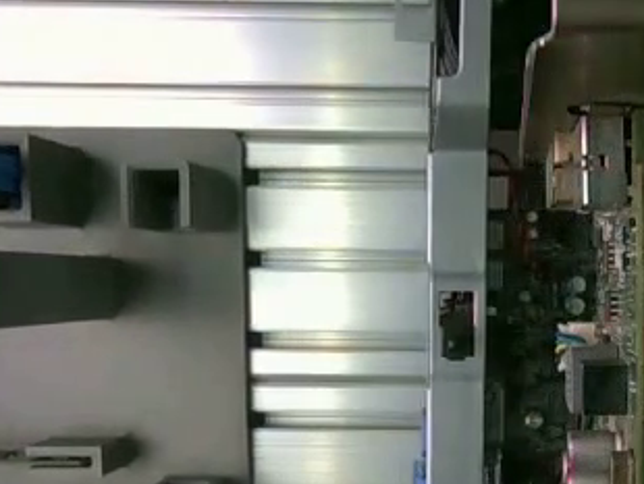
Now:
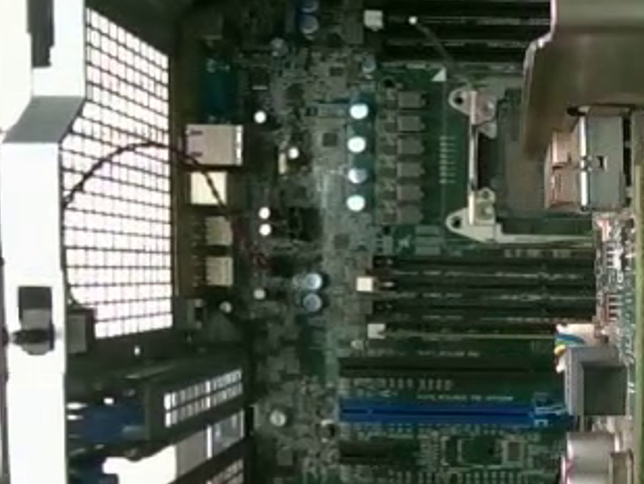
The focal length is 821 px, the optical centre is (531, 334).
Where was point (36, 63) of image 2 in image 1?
[438, 73]
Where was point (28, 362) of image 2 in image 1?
[445, 367]
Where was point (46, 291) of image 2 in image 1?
[468, 297]
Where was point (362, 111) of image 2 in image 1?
hidden
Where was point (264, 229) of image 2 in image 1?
[532, 233]
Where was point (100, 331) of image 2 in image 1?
hidden
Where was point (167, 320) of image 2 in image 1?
hidden
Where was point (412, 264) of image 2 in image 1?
out of view
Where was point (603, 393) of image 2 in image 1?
on the gripper
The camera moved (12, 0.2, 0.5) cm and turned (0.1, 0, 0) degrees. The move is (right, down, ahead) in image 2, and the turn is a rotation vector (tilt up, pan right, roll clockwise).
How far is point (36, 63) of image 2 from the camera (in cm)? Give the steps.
Match in image 1: (438, 73)
Lens distortion: too large to triangulate
Depth ≈ 23.9 cm
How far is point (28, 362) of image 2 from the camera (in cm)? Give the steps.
Match in image 1: (445, 367)
Lens distortion: too large to triangulate
Depth ≈ 23.1 cm
